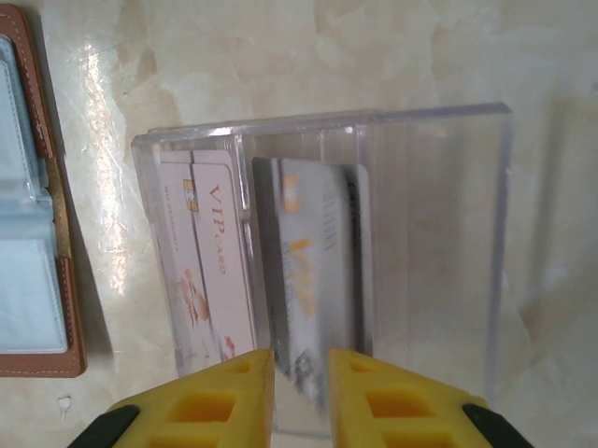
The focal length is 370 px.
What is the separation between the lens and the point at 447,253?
158 millimetres

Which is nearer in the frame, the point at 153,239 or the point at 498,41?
the point at 498,41

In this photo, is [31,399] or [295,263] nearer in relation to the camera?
[295,263]

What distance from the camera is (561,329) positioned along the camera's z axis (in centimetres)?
16.5

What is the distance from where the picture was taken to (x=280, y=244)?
0.11 m

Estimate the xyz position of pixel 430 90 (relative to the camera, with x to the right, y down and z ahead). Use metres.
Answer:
(0.051, -0.053, 0.141)

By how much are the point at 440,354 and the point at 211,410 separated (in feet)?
0.43

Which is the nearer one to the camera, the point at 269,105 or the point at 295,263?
the point at 295,263

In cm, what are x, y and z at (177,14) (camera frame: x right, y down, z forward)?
(-4.7, -8.2, 13.9)

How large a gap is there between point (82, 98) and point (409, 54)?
132 mm

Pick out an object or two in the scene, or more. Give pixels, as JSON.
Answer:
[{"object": "VIP card", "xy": [206, 261]}, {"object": "clear stand", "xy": [439, 234]}]

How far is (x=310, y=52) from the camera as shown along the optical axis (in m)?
0.14

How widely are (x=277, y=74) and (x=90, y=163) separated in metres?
0.09

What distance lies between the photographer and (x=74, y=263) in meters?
0.17

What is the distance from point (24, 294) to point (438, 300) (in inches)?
7.23

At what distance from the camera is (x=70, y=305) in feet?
0.54

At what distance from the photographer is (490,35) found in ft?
0.44

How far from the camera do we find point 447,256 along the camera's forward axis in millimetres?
159
